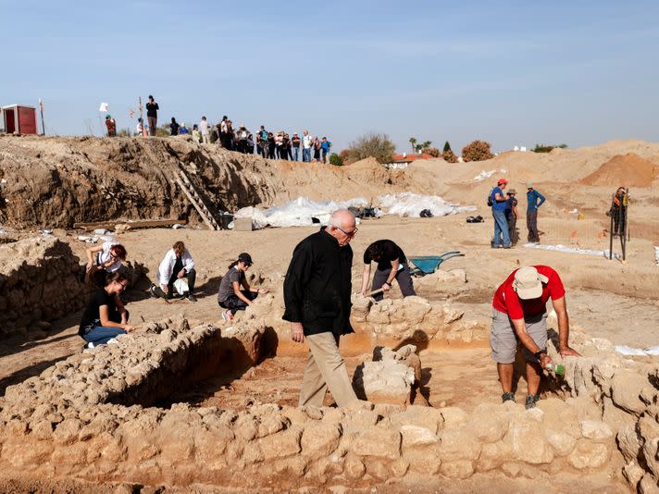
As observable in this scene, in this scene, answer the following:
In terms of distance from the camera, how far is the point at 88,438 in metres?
4.20

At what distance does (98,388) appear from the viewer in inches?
202

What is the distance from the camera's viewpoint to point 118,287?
7207 millimetres

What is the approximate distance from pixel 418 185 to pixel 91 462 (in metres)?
35.4

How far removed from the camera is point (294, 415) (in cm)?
436

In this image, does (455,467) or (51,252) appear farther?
(51,252)

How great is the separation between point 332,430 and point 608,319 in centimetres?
702

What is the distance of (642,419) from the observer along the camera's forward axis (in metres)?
3.83

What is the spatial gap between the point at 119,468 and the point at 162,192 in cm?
1855

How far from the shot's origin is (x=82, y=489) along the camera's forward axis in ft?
13.3

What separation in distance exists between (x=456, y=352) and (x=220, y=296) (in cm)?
358

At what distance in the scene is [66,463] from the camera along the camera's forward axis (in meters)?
4.15

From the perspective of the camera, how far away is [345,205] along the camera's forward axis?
26937mm

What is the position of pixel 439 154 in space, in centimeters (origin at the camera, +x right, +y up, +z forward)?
(1227, 1031, 7272)

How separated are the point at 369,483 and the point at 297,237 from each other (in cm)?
1502

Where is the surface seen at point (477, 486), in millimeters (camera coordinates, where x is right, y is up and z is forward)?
(896, -1452, 3948)

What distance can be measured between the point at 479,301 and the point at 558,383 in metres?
5.95

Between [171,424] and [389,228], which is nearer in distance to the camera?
[171,424]

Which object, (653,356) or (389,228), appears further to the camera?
(389,228)

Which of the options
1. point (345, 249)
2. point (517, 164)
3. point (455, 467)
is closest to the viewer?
point (455, 467)

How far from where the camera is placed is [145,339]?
21.6 feet

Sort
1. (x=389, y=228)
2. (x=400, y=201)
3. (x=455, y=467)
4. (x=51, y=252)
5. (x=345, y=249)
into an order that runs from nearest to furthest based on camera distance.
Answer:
(x=455, y=467) → (x=345, y=249) → (x=51, y=252) → (x=389, y=228) → (x=400, y=201)

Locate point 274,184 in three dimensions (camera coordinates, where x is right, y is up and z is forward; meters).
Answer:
(-2.65, 3.00, 31.08)
